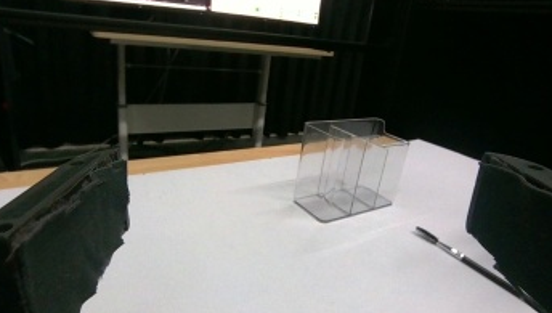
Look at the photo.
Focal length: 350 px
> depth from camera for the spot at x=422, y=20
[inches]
59.7 in
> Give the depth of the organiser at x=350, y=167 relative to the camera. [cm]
38.6 cm
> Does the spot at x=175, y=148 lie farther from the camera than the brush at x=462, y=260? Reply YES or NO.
YES
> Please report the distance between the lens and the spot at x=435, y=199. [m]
0.498 m
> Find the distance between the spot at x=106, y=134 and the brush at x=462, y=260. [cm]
217.0 cm
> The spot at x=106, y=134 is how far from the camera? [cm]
212.3 cm
